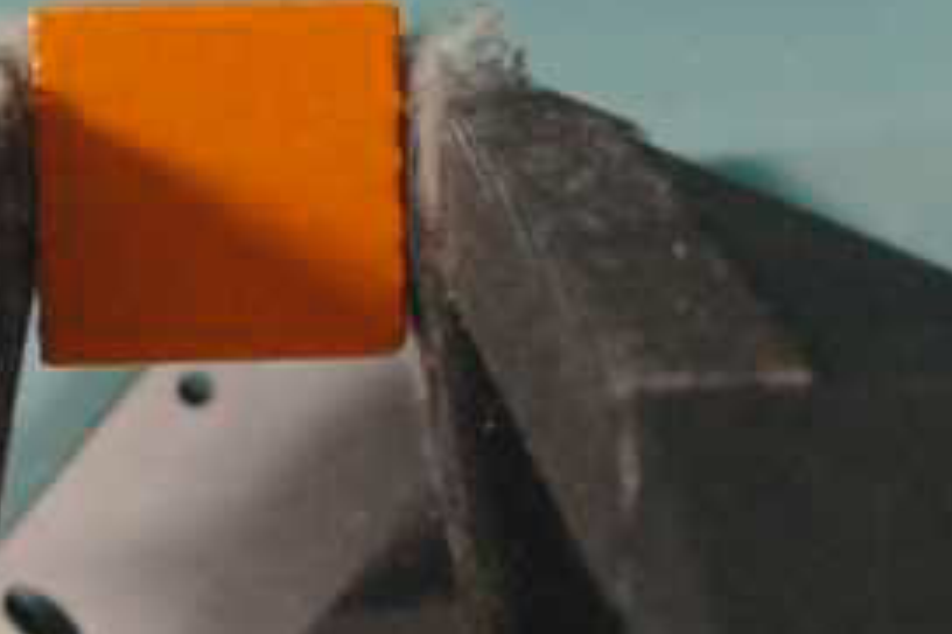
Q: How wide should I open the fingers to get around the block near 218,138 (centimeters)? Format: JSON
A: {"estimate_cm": 2.4}
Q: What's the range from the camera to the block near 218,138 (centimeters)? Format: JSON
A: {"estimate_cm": 15.4}
